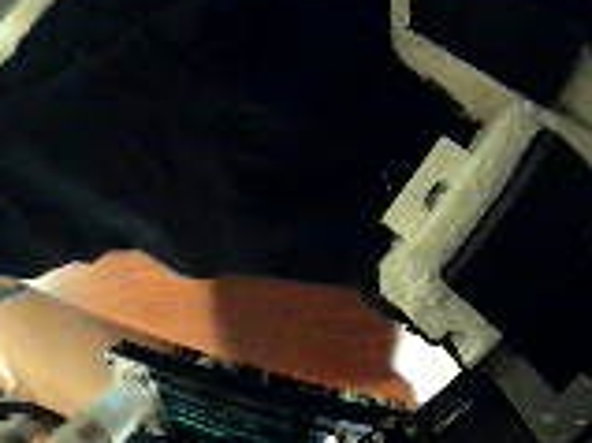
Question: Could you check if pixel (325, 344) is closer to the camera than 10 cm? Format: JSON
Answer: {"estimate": false}

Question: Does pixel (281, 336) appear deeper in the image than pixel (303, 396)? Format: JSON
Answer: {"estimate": false}

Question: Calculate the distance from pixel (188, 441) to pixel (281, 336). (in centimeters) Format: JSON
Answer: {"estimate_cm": 43.5}

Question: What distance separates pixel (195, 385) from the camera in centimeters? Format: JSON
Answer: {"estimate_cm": 39.4}

